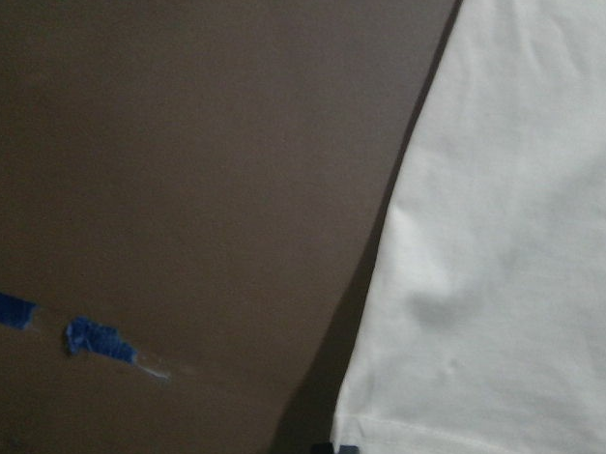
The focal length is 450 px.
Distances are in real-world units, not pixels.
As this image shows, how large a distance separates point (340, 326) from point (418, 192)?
0.060m

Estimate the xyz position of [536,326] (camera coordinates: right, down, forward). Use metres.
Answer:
(0.094, 0.040, 0.180)

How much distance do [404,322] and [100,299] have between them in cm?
11.3

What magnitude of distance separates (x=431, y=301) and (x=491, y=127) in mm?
73

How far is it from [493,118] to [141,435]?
0.180 meters

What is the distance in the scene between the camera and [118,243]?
16.2 centimetres

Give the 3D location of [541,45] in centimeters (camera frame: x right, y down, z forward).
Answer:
(9.6, -7.3, 18.0)

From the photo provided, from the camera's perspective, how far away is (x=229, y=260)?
0.167 metres

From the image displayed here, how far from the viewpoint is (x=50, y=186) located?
0.159 metres

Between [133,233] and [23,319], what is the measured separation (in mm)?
48

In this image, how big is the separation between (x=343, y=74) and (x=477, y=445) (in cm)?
15.4

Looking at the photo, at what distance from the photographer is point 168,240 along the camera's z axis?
0.538 ft

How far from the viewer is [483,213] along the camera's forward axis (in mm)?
177

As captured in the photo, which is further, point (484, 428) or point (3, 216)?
point (484, 428)

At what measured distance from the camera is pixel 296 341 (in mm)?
170

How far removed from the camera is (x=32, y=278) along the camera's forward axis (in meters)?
0.158

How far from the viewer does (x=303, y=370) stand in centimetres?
17.0

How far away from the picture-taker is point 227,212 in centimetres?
16.7

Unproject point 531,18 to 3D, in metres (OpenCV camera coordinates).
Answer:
(0.091, -0.083, 0.179)
